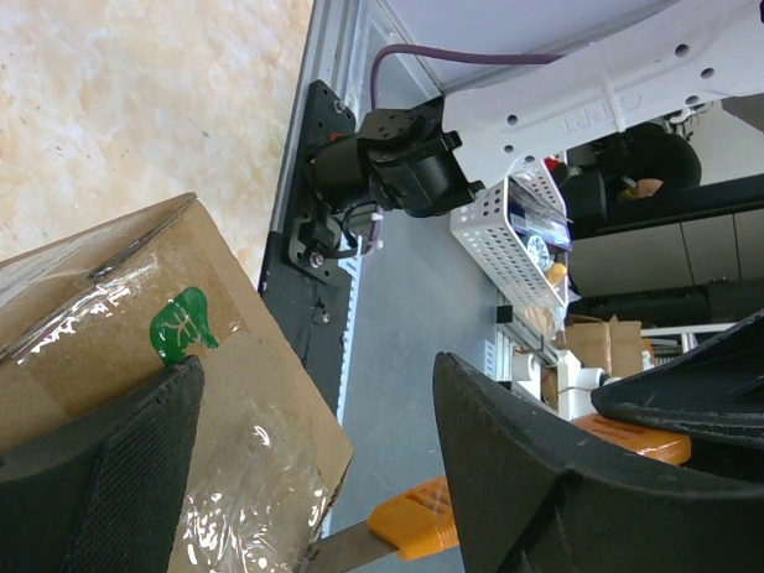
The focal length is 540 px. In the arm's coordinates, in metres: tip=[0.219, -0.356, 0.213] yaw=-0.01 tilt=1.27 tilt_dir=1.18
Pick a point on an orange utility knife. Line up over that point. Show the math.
Orange utility knife: pixel (406, 529)
Spot straight below the gripper: (246, 371)
Offset right in the picture ≈ 0.043 m
Offset up in the picture ≈ -0.049 m
Picture right, in the arm's axes = (cos(yaw), sin(yaw)) = (cos(-0.01), sin(-0.01)) = (1.000, -0.010)
Picture up, in the arm's axes = (-sin(yaw), cos(yaw)) = (0.010, 1.000)
Move = offset right · picture right + offset up · picture up = 0.043 · (1.000, -0.010) + (-0.049) · (0.010, 1.000) = (0.043, -0.049) m
Target = tip + move = (0.219, -0.356) + (0.043, -0.049) = (0.262, -0.405) m
Length of the move = √(0.043² + (-0.049)²) = 0.065 m
Lined up before the move (within 0.02 m)? 0.065 ≥ 0.02, so no
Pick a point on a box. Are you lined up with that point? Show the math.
Box: pixel (61, 324)
Spot straight below the gripper: (246, 371)
Offset right in the picture ≈ -0.062 m
Offset up in the picture ≈ 0.005 m
Picture right, in the arm's axes = (cos(yaw), sin(yaw)) = (cos(-0.01), sin(-0.01)) = (1.000, -0.010)
Picture up, in the arm's axes = (-sin(yaw), cos(yaw)) = (0.010, 1.000)
Move = offset right · picture right + offset up · picture up = -0.062 · (1.000, -0.010) + 0.005 · (0.010, 1.000) = (-0.062, 0.006) m
Target = tip + move = (0.219, -0.356) + (-0.062, 0.006) = (0.157, -0.350) m
Length of the move = √((-0.062)² + 0.006²) = 0.062 m
Lined up (within 0.02 m)? 0.062 ≥ 0.02, so no
